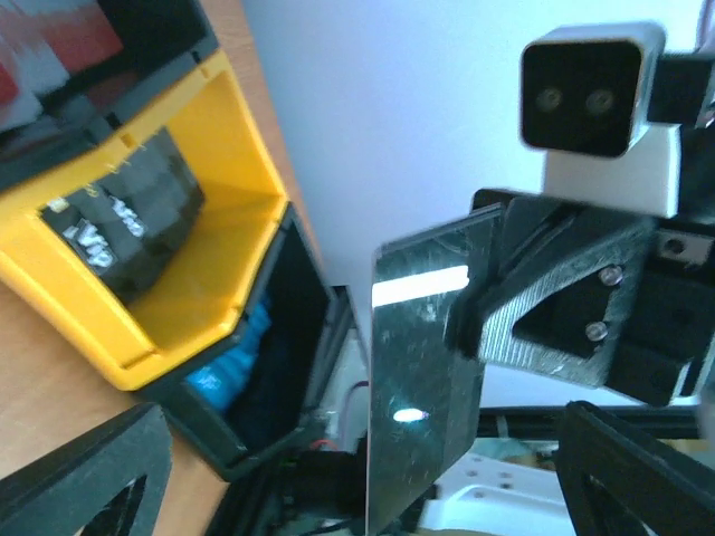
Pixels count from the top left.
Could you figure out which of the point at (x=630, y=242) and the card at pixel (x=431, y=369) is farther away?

The point at (x=630, y=242).

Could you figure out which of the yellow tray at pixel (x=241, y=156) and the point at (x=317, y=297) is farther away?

The point at (x=317, y=297).

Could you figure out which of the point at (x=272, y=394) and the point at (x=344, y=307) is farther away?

The point at (x=344, y=307).

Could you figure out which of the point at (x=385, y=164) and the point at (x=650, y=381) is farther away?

The point at (x=385, y=164).

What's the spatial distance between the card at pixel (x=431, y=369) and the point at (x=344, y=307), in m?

Roughly 0.55 m.

